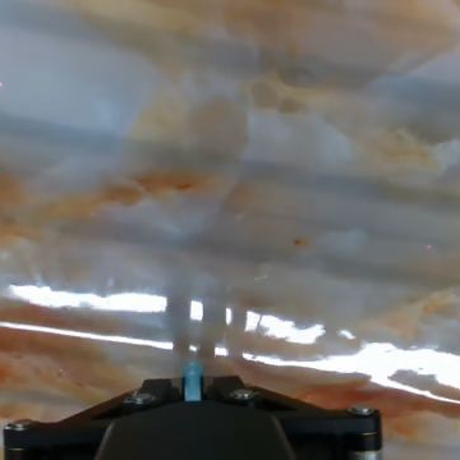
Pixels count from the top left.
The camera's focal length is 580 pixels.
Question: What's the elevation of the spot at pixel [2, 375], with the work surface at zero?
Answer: Relative to the work surface, the height of the spot at pixel [2, 375] is 0.0 inches.

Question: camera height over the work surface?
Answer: The lens's height over the work surface is 7.0 inches.

